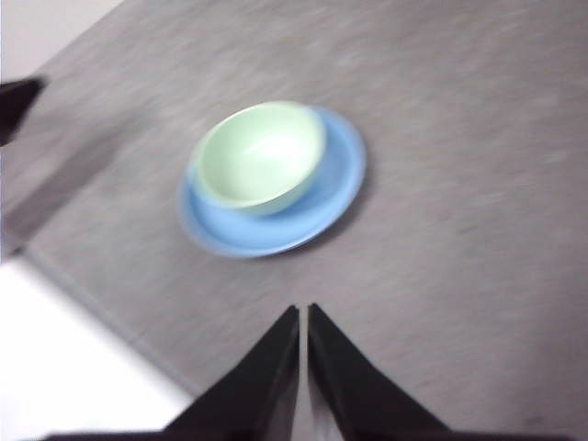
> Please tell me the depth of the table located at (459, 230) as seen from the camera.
39.4 centimetres.
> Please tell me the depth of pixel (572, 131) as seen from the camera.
42.8 centimetres.
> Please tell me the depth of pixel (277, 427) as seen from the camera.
8.5 centimetres.
